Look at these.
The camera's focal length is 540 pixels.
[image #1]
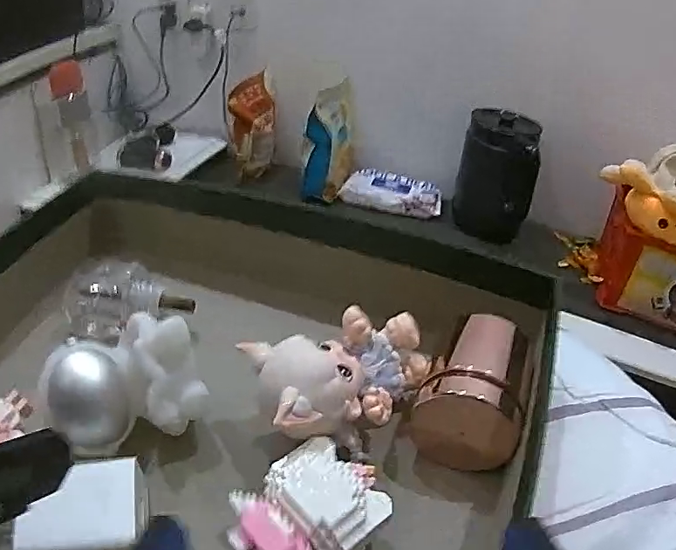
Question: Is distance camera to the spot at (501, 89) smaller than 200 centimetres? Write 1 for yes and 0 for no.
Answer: 1

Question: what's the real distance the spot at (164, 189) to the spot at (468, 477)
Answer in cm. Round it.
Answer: Roughly 23 centimetres in a straight line.

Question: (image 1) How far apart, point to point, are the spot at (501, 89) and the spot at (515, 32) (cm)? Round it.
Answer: Just about 12 centimetres.

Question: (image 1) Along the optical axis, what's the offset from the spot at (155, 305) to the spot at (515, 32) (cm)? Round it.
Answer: By about 63 centimetres.

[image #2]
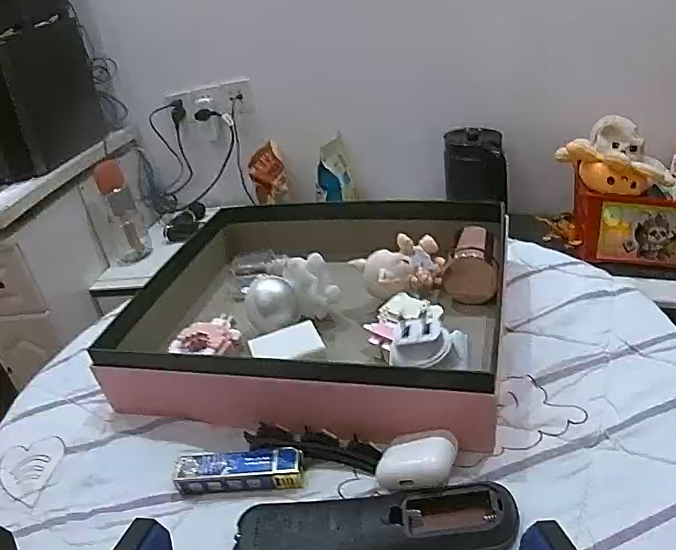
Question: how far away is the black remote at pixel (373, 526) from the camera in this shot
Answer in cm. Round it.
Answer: The camera is 25 centimetres from the black remote at pixel (373, 526).

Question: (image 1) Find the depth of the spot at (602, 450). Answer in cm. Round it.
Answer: About 23 centimetres from the camera.

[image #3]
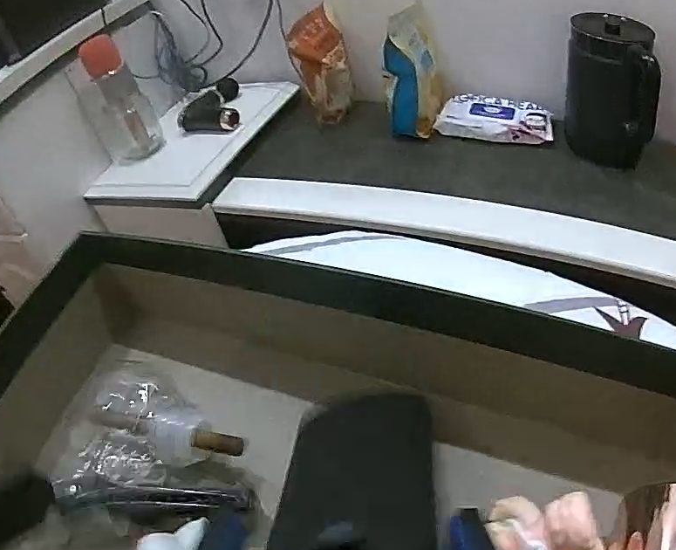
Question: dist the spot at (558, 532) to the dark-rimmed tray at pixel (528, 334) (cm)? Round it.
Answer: Estimated: 6 centimetres.

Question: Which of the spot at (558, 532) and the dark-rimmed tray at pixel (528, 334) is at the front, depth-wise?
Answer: The spot at (558, 532).

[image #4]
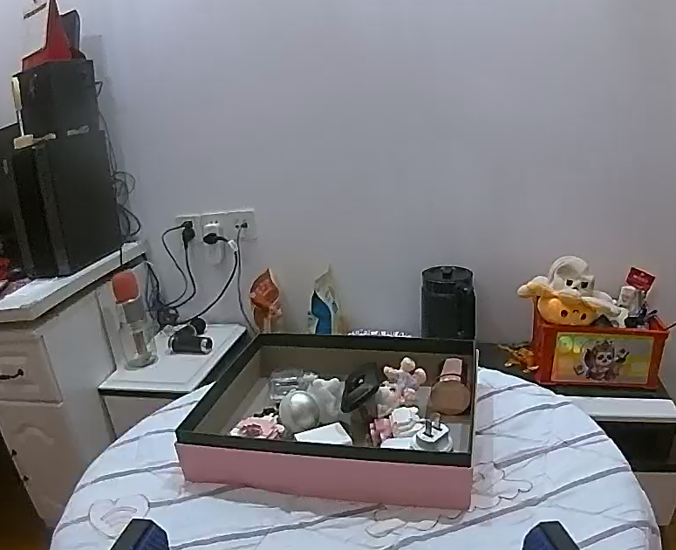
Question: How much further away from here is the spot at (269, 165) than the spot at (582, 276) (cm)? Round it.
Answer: Close to 33 centimetres.

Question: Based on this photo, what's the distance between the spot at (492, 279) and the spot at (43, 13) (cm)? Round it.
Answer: I get 145 centimetres.

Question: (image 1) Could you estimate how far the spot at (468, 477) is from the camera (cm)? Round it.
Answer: 21 centimetres from the camera.

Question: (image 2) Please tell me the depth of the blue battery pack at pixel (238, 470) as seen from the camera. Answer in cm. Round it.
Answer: About 30 centimetres from the camera.

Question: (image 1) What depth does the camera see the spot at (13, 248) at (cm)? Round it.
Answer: 26 centimetres.

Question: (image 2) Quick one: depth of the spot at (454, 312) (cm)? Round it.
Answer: Looks like 42 centimetres.

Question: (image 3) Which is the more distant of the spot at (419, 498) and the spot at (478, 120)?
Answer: The spot at (478, 120) sits farther back.

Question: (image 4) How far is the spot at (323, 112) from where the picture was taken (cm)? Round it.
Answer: That's 141 centimetres.

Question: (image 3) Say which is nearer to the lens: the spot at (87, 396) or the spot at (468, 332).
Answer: I'd say the spot at (468, 332).

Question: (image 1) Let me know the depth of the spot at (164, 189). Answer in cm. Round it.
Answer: About 30 centimetres.

